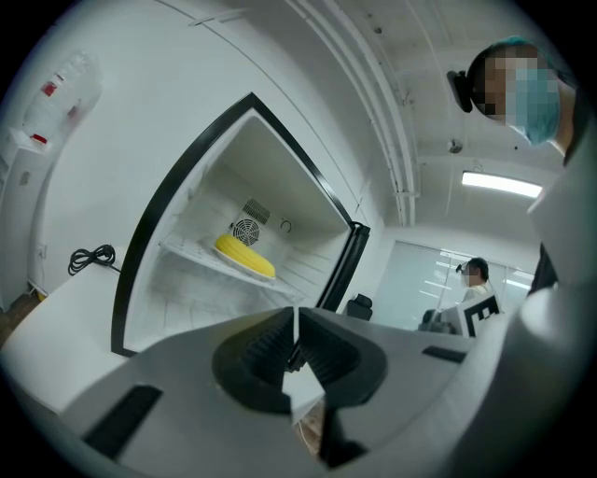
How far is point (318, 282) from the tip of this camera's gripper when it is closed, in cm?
28.3

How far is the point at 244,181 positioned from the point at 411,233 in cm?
313.6

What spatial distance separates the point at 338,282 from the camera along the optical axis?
36.6 centimetres

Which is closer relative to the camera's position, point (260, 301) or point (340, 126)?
point (260, 301)

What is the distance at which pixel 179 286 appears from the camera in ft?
0.980

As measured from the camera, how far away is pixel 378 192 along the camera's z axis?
2.205 meters

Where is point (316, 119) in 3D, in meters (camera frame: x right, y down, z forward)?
(0.169, -1.141, 1.081)

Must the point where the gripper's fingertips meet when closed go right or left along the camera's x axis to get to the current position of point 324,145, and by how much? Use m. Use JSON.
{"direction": "right", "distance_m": 0.239}

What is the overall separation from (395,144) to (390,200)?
58.41 inches

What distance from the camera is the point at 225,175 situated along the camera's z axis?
0.335 m

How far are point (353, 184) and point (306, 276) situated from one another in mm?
1605

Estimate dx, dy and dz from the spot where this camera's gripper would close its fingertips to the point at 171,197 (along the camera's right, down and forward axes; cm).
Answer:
(-15.8, -10.3, 1.8)

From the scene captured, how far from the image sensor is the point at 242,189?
1.229ft

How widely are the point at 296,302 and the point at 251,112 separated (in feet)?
1.450

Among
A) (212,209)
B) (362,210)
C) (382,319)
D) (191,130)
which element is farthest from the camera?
(382,319)

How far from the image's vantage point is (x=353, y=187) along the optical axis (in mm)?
1647

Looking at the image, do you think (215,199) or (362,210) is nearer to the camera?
(215,199)

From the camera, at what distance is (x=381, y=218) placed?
8.375ft

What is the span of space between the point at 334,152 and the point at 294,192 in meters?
1.319

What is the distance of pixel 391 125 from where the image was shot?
1.237 metres

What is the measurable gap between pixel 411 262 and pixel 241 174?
3072 millimetres

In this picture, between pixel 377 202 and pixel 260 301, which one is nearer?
pixel 260 301

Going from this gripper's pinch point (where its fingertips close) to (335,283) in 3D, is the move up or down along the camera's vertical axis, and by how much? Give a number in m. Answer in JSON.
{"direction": "down", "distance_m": 0.065}

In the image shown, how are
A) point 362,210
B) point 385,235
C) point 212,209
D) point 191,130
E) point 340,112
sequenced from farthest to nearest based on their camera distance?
point 385,235 > point 362,210 > point 340,112 > point 191,130 > point 212,209

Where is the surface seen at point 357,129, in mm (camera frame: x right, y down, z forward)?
(774, -1456, 1489)

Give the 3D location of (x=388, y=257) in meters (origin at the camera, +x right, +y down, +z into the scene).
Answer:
(1.805, 0.348, 2.544)

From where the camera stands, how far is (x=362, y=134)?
157.0cm
